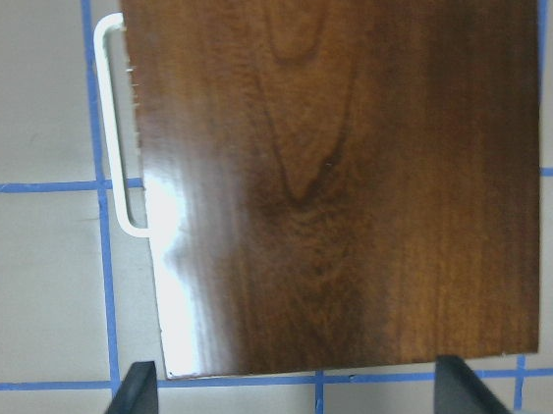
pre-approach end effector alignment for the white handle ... left: 129mm, then up: 179mm
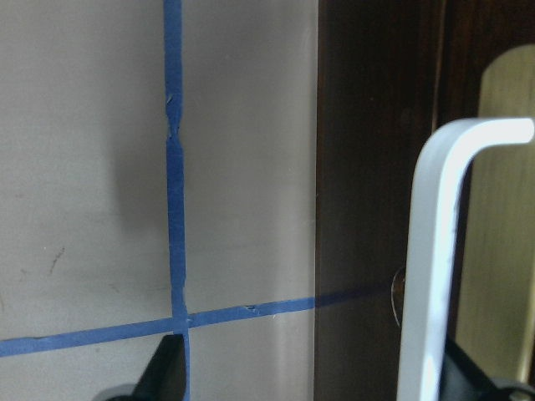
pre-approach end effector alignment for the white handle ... right: 44mm, then up: 76mm
